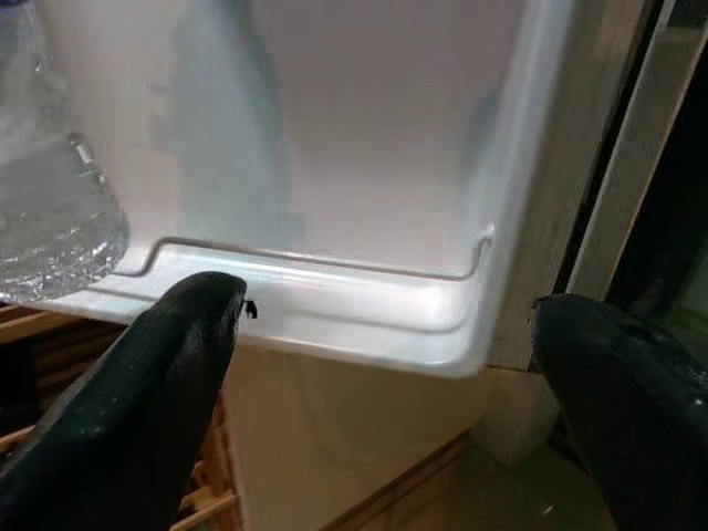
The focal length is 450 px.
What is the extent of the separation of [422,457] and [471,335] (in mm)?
687

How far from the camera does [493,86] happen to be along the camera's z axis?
0.165m

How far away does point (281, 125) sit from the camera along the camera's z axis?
207mm

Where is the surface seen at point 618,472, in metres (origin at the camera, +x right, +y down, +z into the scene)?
(0.044, 0.036, 0.075)

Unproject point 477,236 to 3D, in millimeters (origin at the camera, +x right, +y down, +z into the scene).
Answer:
(55, -11, 199)

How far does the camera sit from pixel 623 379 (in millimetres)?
70

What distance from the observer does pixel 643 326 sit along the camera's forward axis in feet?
0.248

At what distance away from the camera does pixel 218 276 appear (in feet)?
0.314

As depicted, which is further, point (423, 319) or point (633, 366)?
point (423, 319)

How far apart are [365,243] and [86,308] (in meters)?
0.150

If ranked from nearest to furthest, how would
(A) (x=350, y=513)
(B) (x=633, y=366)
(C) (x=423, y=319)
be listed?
1. (B) (x=633, y=366)
2. (C) (x=423, y=319)
3. (A) (x=350, y=513)

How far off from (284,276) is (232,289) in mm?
147

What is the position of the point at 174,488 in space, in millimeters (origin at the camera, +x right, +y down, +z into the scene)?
(-28, 36, 70)

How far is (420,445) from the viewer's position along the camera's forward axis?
2.571 ft

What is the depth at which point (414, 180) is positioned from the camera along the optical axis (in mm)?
199

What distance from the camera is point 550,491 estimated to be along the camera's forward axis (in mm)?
867

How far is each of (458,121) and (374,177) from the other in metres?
0.046

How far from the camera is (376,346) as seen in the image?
205 millimetres

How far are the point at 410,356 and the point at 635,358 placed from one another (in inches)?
5.25

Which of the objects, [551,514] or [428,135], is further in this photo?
[551,514]

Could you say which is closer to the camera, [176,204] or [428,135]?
[428,135]

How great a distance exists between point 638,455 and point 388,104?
0.502 ft

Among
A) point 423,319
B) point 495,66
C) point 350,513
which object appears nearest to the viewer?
point 495,66
